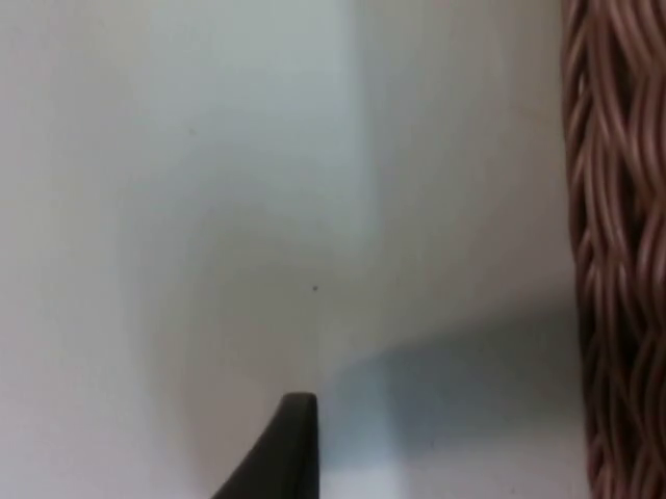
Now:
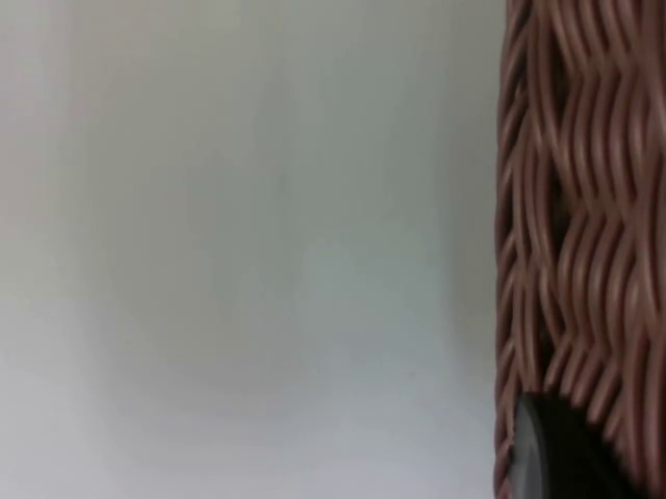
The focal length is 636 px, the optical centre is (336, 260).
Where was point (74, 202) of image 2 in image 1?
out of view
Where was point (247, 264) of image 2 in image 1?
out of view
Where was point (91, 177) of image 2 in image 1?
out of view
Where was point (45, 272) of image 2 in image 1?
out of view
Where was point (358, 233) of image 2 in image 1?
out of view
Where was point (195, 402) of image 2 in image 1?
out of view
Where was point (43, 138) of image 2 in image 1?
out of view
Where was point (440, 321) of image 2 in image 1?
out of view
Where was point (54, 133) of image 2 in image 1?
out of view
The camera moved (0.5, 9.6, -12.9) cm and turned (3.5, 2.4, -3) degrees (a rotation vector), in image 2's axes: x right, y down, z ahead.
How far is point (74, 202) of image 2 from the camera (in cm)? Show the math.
Same point in image 1: out of view, so can't triangulate
Estimated depth: about 22.7 cm
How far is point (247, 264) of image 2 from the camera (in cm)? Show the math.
Same point in image 1: out of view, so can't triangulate
Estimated depth: about 25.1 cm
